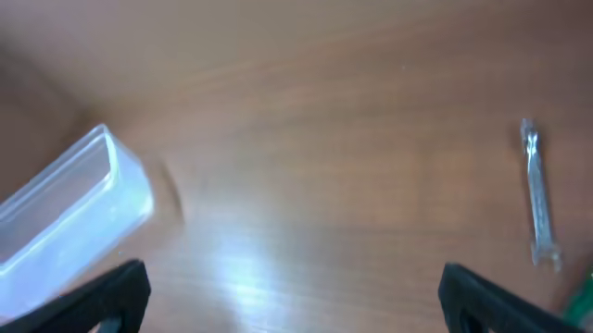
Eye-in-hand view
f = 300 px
I want to know how far pixel (112, 195) is from the camera. Report lengths in millimetres. A rough figure will do. Answer: 444
How far does the camera sit from pixel (411, 263)? Report lengths in millimetres. A rough figure will do. Answer: 297
what depth is pixel (266, 214) at
Report lengths in millimetres. A rough figure will do. Answer: 411
Distance from pixel (328, 154) to pixel (112, 195)? Report lengths in millimetres. A rough figure will do. Answer: 325
Camera distance of pixel (465, 316)? Report lengths in millimetres. A rough figure will do. Answer: 81
What is the depth value of pixel (330, 316)? Report lengths in millimetres. A rough figure will do. Answer: 299
